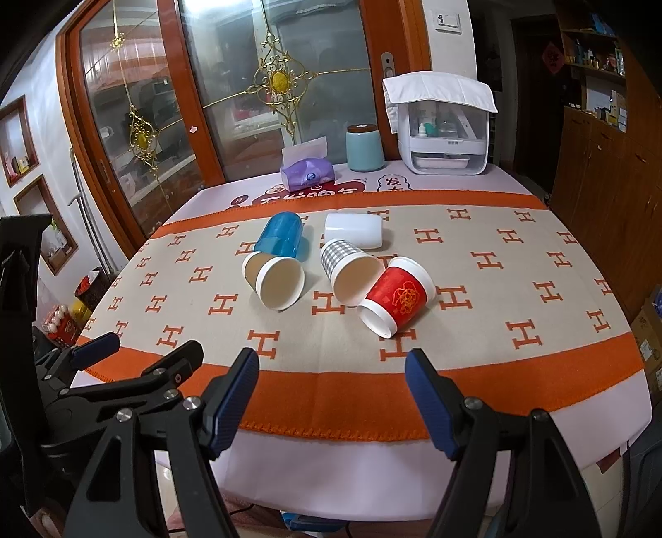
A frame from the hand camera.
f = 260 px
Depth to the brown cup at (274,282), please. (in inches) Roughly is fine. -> The brown cup at (274,282) sits about 13 in away.
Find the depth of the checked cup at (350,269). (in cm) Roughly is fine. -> Somewhere near 30 cm.
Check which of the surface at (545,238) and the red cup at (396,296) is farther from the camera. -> I think the surface at (545,238).
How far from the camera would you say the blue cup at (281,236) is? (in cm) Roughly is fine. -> It's 39 cm away.
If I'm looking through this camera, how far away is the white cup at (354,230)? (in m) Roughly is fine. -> 0.39 m or so.
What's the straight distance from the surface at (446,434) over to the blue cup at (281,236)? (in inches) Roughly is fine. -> Around 14 in, point to point.
